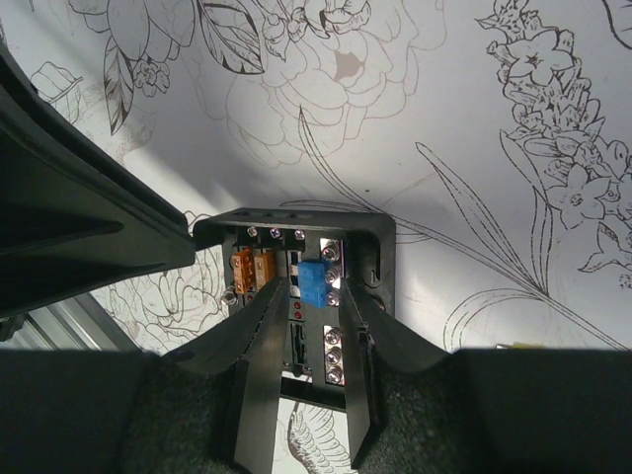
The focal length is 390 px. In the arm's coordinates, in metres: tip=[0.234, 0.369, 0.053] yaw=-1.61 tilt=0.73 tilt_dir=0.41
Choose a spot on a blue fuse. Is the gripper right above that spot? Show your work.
Blue fuse: pixel (312, 285)
Going straight down, the gripper lands at: (318, 274)
Error right in the picture ≈ -0.003 m
Error up in the picture ≈ -0.005 m
Picture right, in the arm's axes = (cos(yaw), sin(yaw)) = (cos(-1.61), sin(-1.61)) = (-0.039, -0.999)
Picture up, in the arm's axes = (-sin(yaw), cos(yaw)) = (0.999, -0.039)
Move = error right × picture right + error up × picture up = -0.003 × (-0.039, -0.999) + (-0.005) × (0.999, -0.039) = (-0.005, 0.003) m
New position = tip + move = (0.234, 0.369) + (-0.005, 0.003) = (0.229, 0.372) m
Distance to move = √((-0.005)² + 0.003²) = 0.006 m
Lined up (within 0.02 m)? 0.006 < 0.02, so yes
